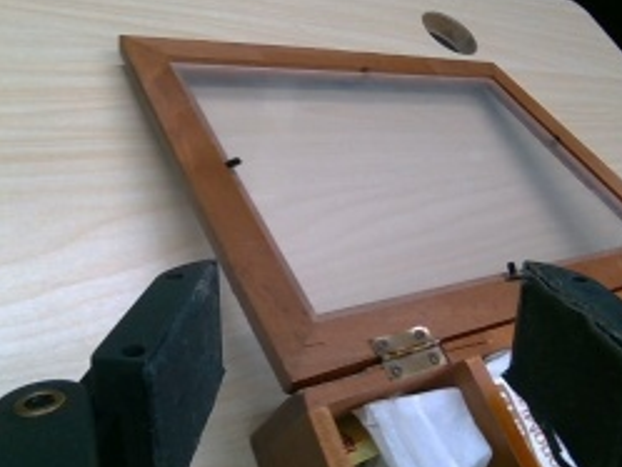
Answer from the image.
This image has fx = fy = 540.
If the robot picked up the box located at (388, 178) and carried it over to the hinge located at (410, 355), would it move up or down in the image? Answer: down
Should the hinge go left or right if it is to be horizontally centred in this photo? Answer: left
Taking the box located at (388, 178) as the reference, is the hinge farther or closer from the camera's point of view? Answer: closer
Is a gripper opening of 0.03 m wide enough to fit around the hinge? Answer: yes
